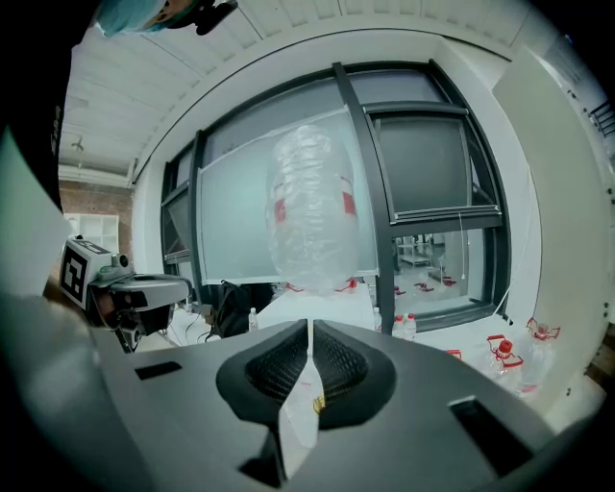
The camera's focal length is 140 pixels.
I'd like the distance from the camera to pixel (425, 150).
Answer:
75 centimetres
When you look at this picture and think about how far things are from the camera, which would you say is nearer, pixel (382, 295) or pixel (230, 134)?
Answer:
Pixel (382, 295)
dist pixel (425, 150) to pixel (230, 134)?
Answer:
192 centimetres
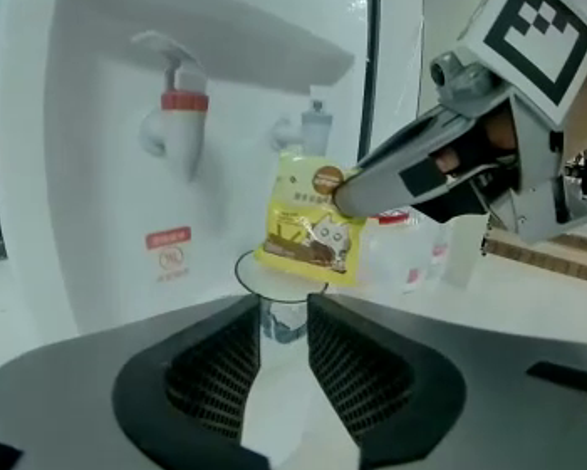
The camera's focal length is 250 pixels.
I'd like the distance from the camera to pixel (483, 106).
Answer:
10 centimetres
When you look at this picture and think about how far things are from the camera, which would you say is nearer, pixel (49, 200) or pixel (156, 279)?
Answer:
Pixel (49, 200)
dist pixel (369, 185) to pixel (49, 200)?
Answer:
19 centimetres
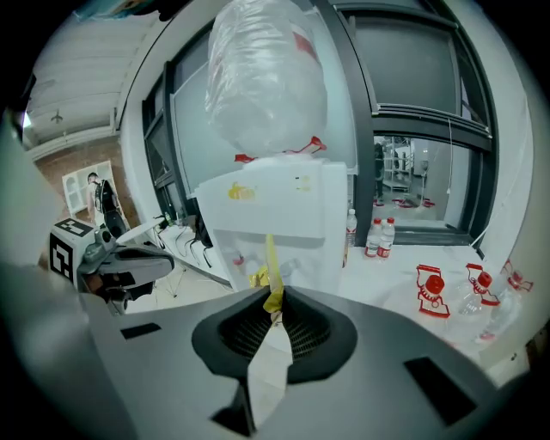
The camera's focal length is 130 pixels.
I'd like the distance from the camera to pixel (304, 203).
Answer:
17 centimetres
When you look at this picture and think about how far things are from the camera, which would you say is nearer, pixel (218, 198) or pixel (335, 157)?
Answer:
Pixel (218, 198)
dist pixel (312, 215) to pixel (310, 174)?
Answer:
5 centimetres
